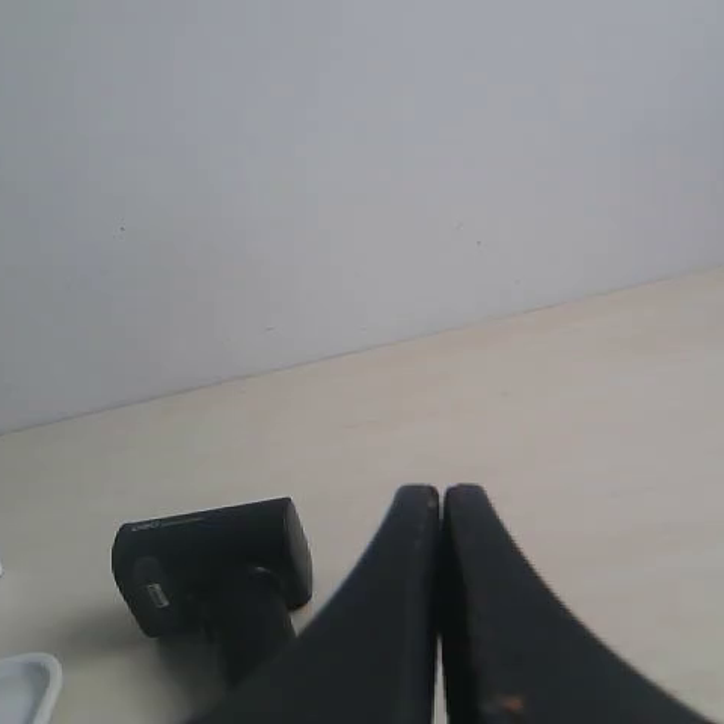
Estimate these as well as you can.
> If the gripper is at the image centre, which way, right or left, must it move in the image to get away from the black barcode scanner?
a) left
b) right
b
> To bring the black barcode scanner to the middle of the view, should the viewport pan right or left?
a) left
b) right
a
